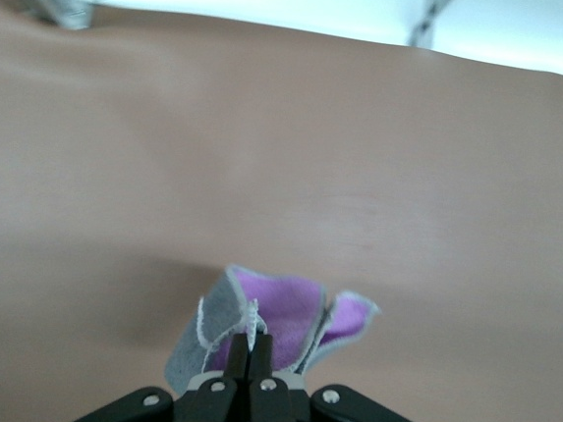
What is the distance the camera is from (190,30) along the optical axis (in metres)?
0.505

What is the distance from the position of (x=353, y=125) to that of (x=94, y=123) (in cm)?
33.7

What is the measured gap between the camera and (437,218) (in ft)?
1.672

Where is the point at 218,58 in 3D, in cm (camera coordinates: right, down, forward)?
(-8.4, -20.3, 50.5)

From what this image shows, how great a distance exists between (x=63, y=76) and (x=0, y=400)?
1.349 ft

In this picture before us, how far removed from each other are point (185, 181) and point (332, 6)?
1.015 feet

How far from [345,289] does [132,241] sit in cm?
27.9

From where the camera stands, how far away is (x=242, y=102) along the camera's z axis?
50.2 cm

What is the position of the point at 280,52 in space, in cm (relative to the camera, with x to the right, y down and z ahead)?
(-0.2, -21.3, 51.2)

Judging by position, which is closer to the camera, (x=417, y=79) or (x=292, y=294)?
(x=292, y=294)

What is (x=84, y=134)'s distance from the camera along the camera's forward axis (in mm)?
483

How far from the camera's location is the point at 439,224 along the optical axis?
0.509m

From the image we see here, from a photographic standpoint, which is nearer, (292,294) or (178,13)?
(292,294)

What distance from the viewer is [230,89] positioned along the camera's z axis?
19.77 inches

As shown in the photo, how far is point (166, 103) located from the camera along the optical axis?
19.47 inches

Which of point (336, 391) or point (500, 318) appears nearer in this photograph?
point (336, 391)

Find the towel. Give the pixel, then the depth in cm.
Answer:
(276,316), 18.8 cm

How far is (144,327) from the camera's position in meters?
0.472
